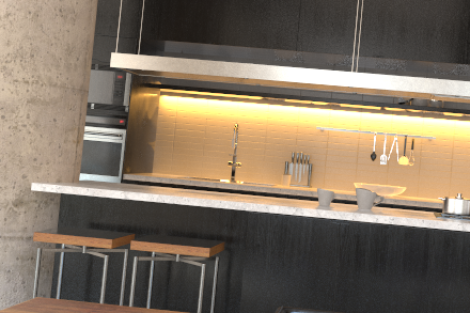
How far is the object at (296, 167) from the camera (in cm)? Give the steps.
Opposite edges: (298, 151), (298, 186)
Actual span ≈ 33.8 cm
Apparent span = 186 - 151 = 35 px
Focal length ≈ 950 px
Depth = focal length × actual span / apparent span = 950 × 33.8 / 35 = 917.4 cm
